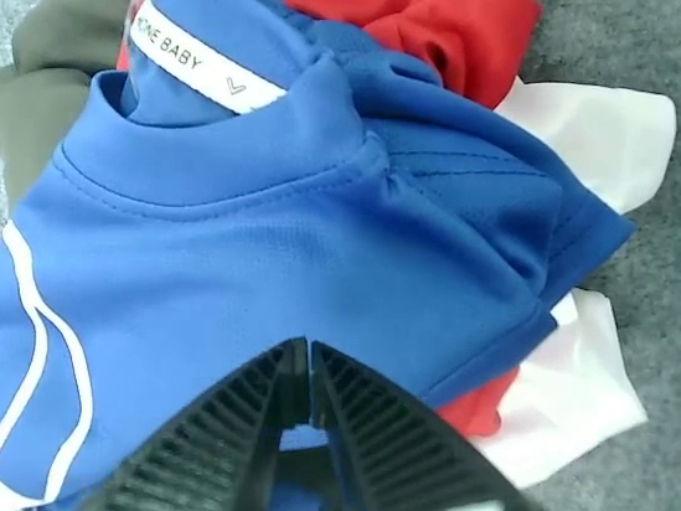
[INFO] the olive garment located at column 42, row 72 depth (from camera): 190 mm
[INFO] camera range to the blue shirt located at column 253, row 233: 142 mm
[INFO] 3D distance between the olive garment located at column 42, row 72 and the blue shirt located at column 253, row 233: 108 mm
